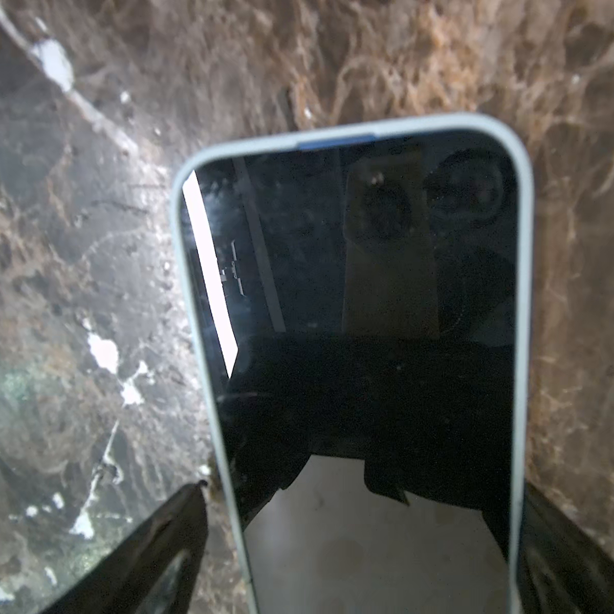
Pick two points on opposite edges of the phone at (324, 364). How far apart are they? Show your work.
Real span ≈ 8.4 cm
Edge pixels: (199, 366), (528, 361)
Span in the image = sqrt((528 - 199)^2 + (366 - 361)^2) = 329 px
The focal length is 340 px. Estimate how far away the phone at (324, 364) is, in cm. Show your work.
Depth = focal length * real span / span in the image = 340 * 8.4 / 329 = 8.7 cm
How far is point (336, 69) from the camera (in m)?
0.073
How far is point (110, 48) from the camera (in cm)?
7.4
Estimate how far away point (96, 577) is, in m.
0.063
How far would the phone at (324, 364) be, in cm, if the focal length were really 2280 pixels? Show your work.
Depth = focal length * real span / span in the image = 2280 * 8.4 / 329 = 58.2 cm
